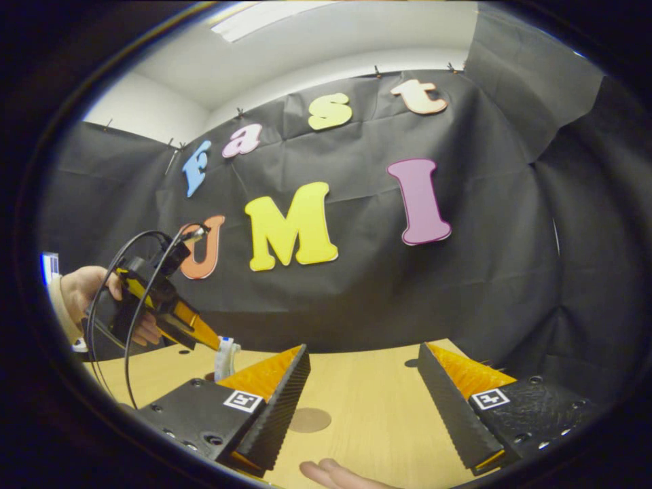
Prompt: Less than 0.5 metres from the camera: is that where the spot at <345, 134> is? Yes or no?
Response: No.

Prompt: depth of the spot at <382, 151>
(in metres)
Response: Approximately 0.700 metres.

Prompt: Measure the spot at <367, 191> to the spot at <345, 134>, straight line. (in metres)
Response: Approximately 0.321 metres.

